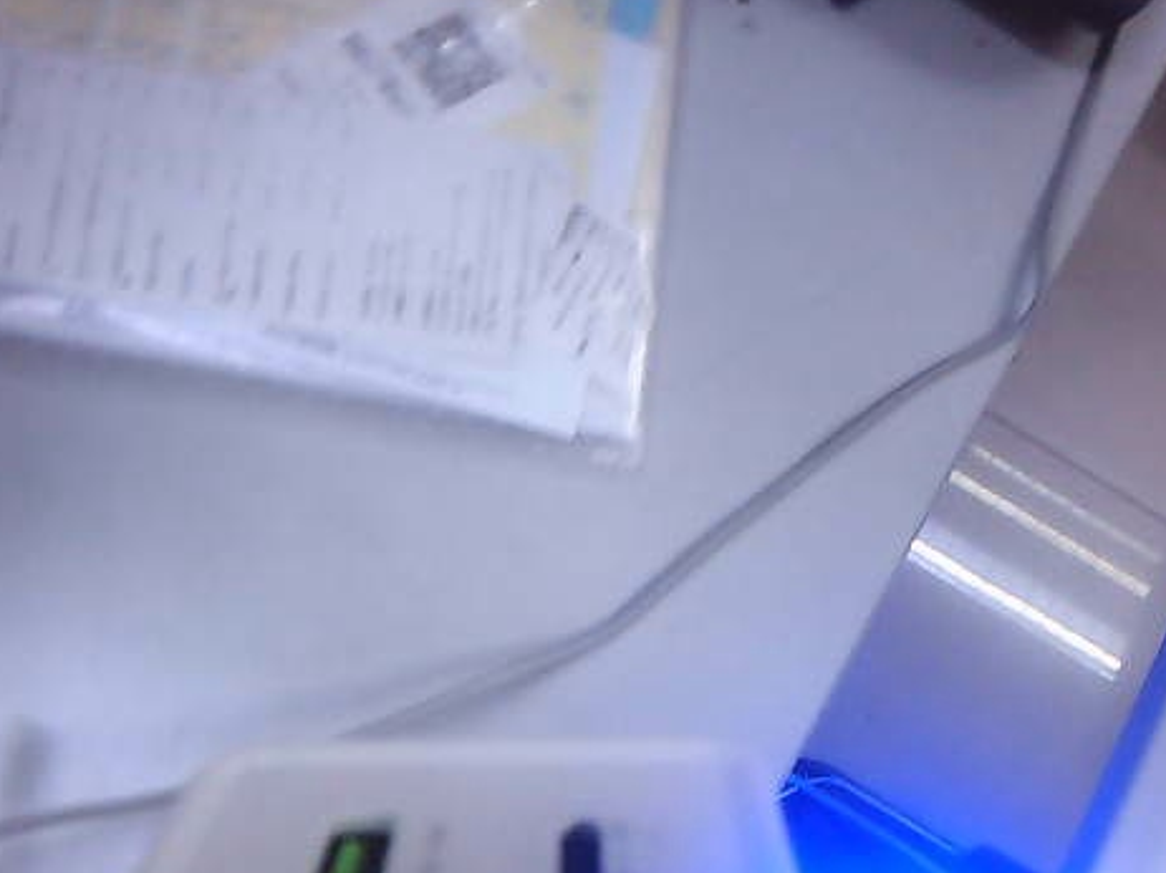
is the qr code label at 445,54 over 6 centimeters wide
no
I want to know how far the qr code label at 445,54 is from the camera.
around 386 millimeters
